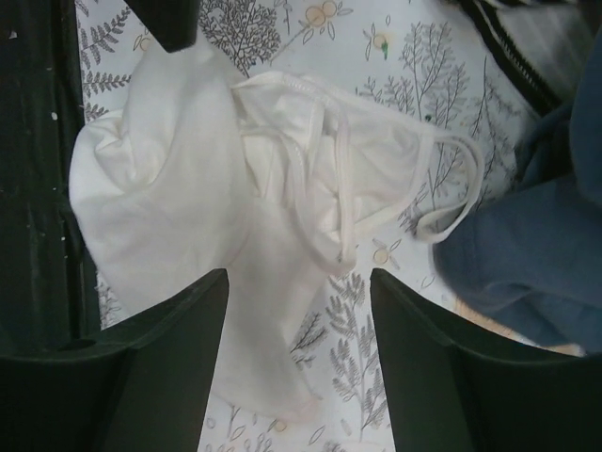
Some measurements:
Is the navy garment located at <521, 259> positioned less than 300 mm from the arm's fingertips?

yes

